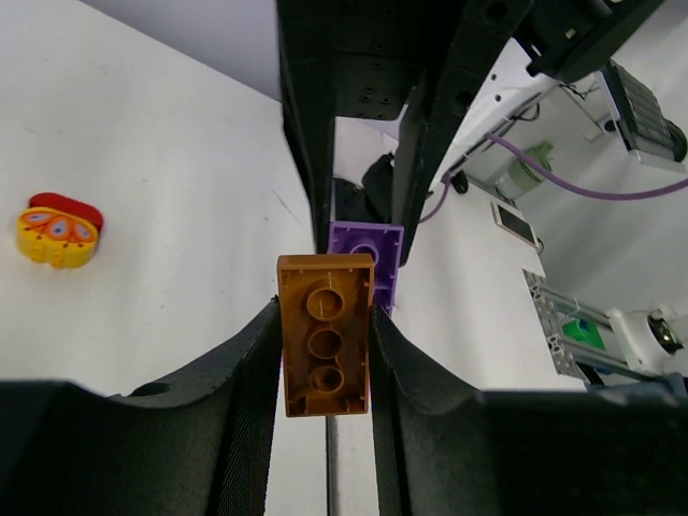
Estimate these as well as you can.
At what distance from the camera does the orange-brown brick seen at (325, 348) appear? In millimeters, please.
roughly 153 mm
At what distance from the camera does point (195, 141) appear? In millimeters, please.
roughly 578 mm
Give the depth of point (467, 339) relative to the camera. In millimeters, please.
roughly 700 mm
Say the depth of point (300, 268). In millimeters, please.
roughly 139 mm
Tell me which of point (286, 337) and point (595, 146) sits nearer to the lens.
point (286, 337)
